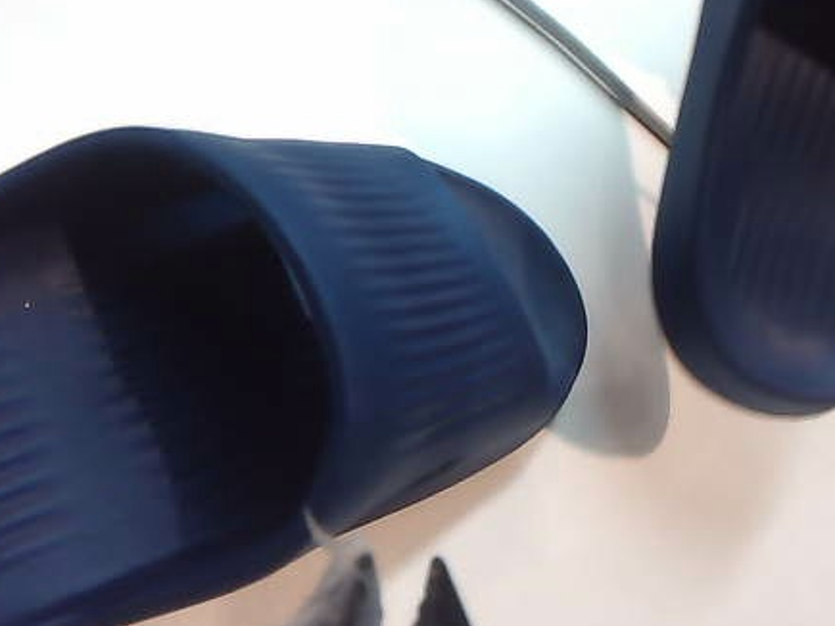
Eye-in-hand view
Approach-axis distance from fingertips to the slipper at <166, 344>, please.

roughly 114 mm

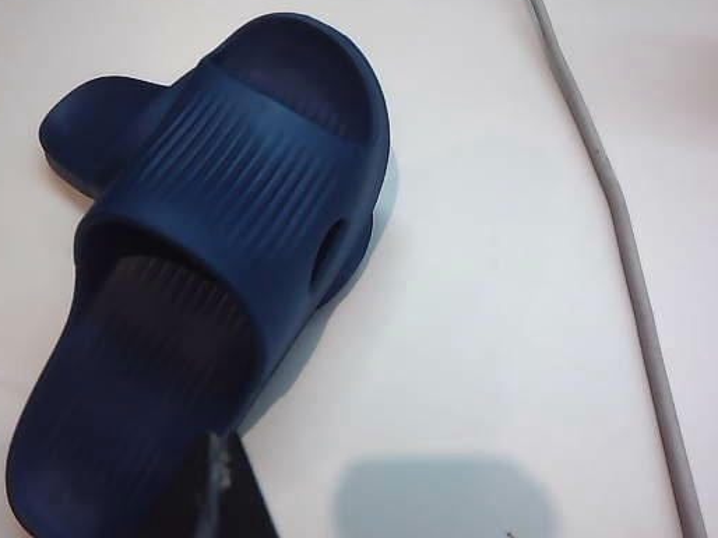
Approach-axis distance from fingertips to the slipper at <226, 222>, please.

roughly 155 mm

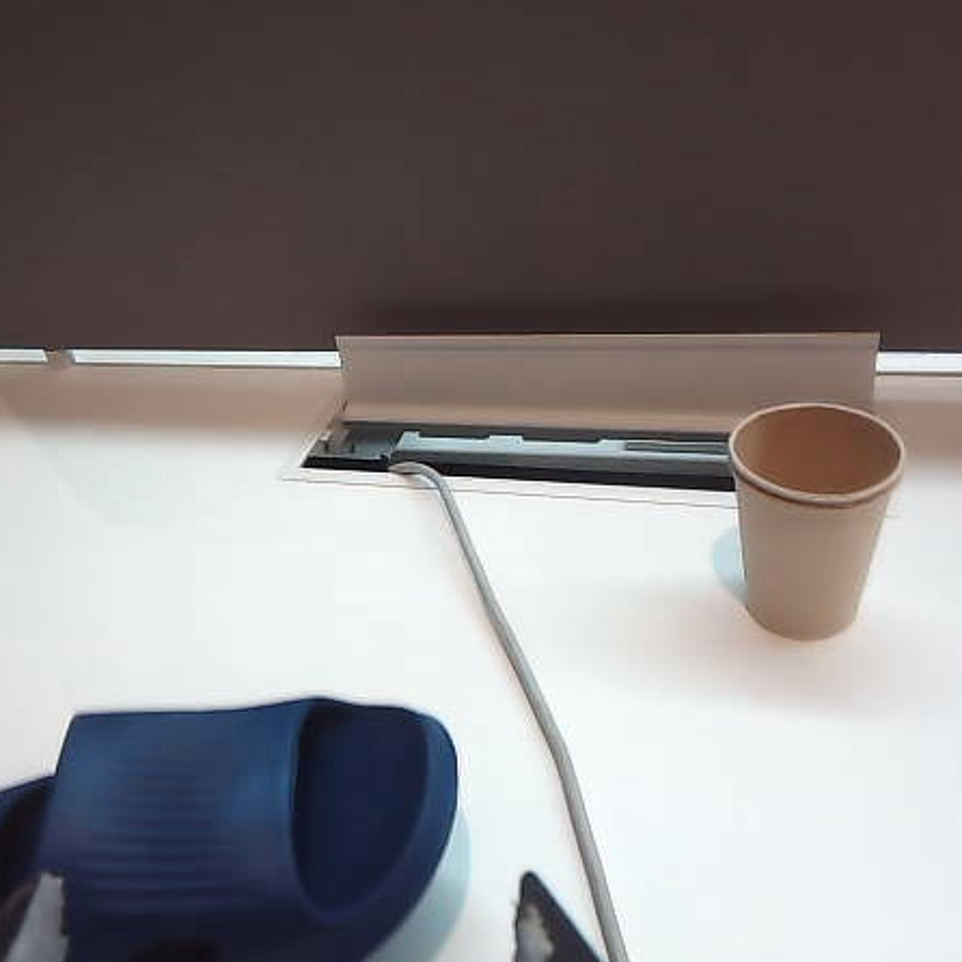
Approach-axis distance from fingertips to the slipper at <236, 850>, please.

roughly 169 mm

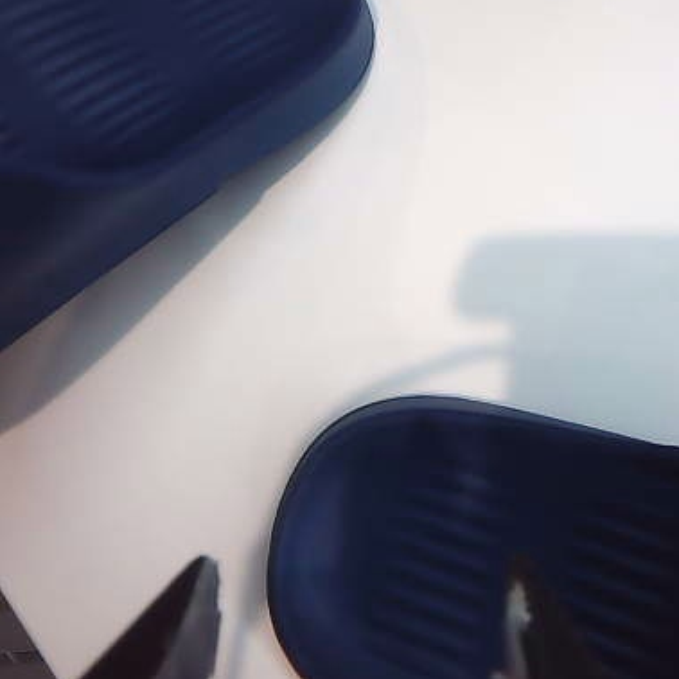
Approach-axis distance from fingertips to the slipper at <139, 83>, please.

roughly 165 mm

